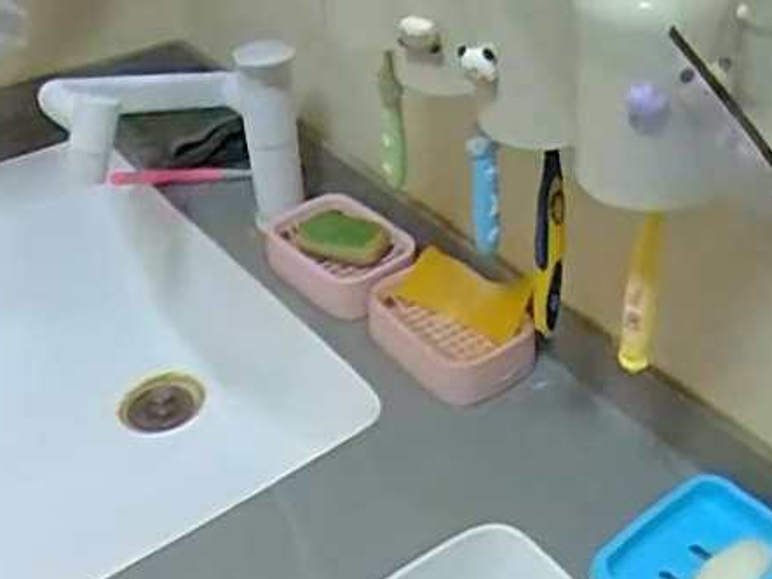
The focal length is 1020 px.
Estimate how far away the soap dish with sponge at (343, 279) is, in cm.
85.9
